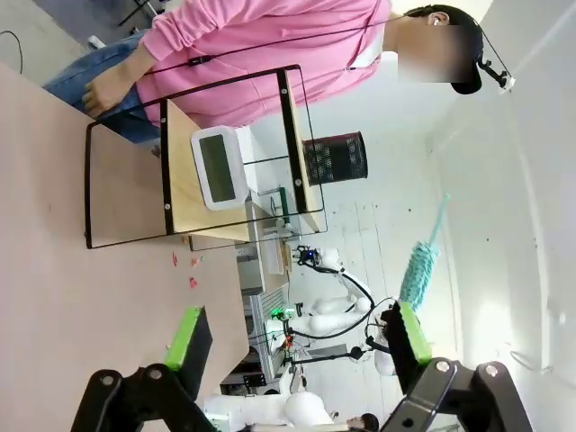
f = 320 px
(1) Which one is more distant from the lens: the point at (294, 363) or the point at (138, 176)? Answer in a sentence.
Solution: The point at (294, 363) sits farther back.
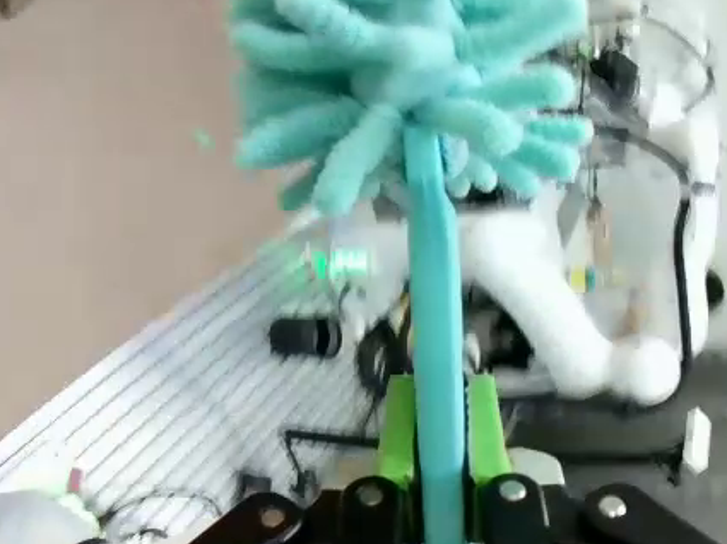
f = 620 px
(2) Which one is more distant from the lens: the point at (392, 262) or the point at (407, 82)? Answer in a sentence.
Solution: The point at (392, 262) sits farther back.
